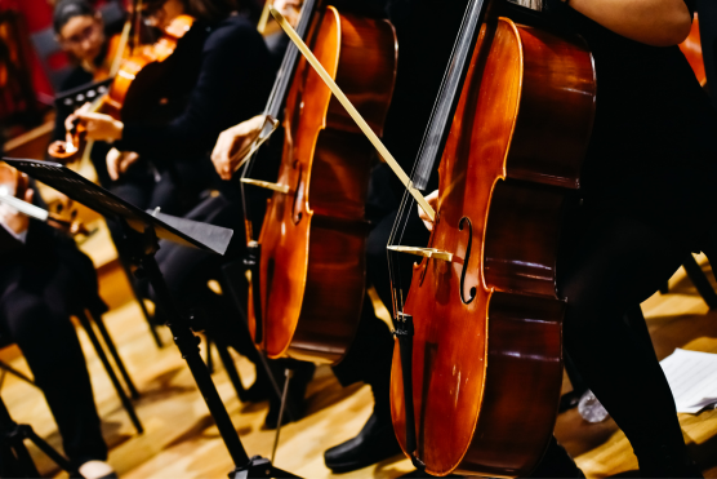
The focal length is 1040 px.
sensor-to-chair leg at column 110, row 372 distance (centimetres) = 291
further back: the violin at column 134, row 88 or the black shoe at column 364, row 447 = violin
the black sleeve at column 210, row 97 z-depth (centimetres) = 263
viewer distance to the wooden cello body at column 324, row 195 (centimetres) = 223
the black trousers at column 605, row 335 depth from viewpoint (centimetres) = 180
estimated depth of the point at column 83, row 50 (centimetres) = 351
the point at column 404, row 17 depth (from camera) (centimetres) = 229
